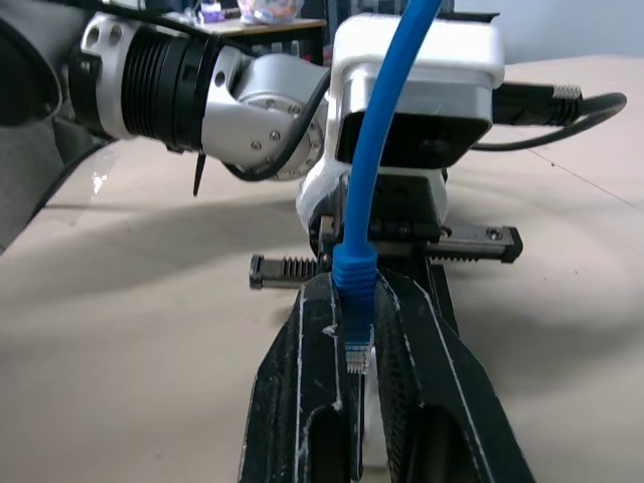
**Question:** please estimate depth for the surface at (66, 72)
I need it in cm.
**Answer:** approx. 19.2 cm

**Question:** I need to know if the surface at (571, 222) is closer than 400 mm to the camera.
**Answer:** yes

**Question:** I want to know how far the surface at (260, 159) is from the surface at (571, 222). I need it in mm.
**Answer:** approx. 181 mm

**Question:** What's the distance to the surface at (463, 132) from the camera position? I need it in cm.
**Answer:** approx. 10.9 cm

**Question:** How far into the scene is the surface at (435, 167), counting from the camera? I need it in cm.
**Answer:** approx. 13.4 cm

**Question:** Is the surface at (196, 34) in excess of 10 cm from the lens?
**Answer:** yes

